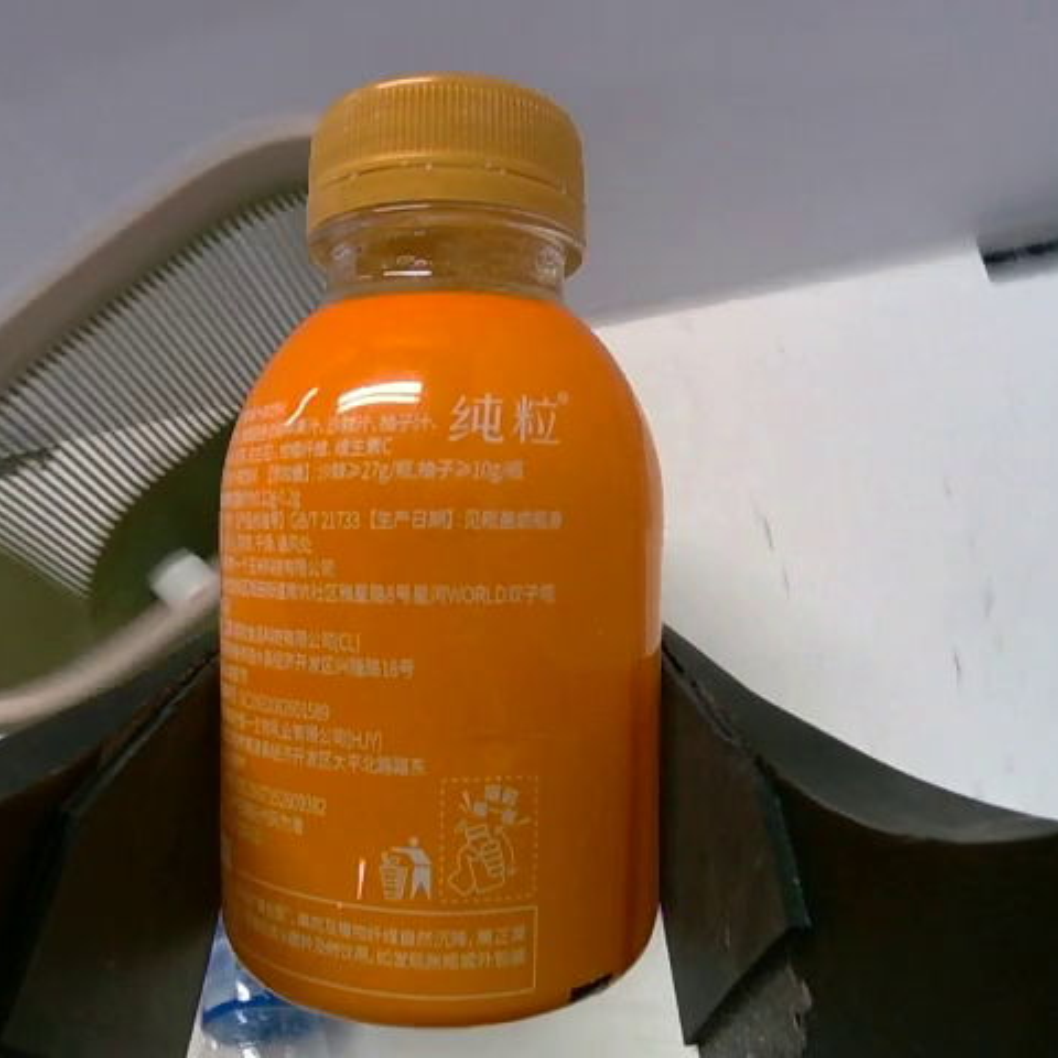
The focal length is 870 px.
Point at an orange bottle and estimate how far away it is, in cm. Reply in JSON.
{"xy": [444, 497], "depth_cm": 9.6}
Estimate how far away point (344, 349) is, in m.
0.10
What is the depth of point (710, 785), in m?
0.10
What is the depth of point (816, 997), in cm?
7.0
